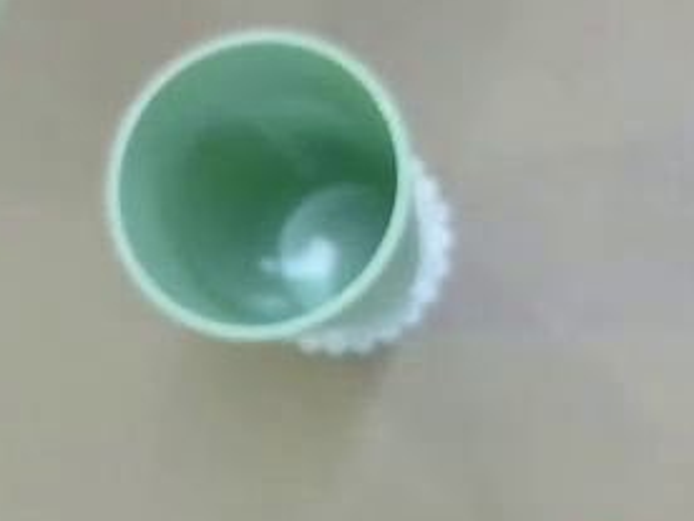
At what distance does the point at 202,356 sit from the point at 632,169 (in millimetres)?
208

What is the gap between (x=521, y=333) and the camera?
387 mm

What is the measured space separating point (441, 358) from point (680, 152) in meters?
0.139

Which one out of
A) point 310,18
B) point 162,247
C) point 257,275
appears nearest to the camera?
point 162,247

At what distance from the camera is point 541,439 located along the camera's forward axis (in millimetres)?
380

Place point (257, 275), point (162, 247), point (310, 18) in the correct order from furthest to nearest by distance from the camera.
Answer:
point (310, 18)
point (257, 275)
point (162, 247)

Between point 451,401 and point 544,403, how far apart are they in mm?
40

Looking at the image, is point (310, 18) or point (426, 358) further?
point (310, 18)

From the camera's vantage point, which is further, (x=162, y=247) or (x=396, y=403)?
(x=396, y=403)

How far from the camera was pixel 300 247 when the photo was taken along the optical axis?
40.6 cm

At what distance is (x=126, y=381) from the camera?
413mm

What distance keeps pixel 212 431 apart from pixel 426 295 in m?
0.113

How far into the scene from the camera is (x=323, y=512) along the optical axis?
392mm

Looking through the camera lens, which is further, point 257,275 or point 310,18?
point 310,18

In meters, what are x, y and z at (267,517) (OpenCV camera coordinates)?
(-0.034, 0.114, 0.395)

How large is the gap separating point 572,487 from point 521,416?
0.037 metres

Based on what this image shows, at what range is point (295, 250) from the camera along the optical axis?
0.406m

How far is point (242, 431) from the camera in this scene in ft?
1.318

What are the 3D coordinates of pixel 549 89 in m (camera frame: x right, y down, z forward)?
(0.091, -0.075, 0.397)

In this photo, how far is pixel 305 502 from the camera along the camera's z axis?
393mm

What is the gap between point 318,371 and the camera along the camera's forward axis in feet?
1.309

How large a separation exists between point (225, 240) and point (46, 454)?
0.157m

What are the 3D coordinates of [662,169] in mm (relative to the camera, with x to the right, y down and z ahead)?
(139, -39, 385)
